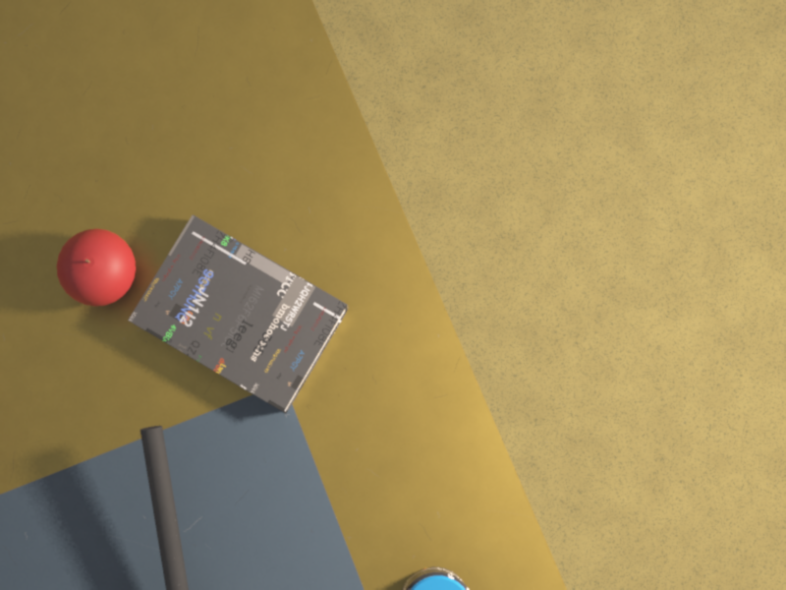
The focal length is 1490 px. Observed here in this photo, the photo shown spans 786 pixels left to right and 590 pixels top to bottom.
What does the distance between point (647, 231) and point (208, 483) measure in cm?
107.9

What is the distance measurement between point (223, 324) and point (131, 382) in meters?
0.117

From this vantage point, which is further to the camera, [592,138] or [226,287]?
[592,138]

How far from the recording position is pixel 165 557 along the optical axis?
1.452 m

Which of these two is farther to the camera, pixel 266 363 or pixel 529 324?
pixel 529 324

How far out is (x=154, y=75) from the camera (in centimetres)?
156.9

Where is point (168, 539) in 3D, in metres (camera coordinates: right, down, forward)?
(-0.219, 0.238, 1.450)

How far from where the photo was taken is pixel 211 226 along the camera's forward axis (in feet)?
4.965

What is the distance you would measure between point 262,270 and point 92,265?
6.64 inches

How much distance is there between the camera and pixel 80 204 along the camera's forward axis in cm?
155.1

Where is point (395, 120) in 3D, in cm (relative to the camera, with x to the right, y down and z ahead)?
(0.4, -28.0, 238.9)

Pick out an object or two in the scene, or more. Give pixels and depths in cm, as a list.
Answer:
- book (239,314): 150.1 cm

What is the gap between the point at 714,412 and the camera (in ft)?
7.636

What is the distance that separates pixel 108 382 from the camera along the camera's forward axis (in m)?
1.526

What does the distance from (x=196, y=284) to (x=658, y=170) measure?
109.0 centimetres

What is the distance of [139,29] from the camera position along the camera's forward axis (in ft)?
5.168

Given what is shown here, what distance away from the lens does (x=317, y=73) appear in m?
1.569
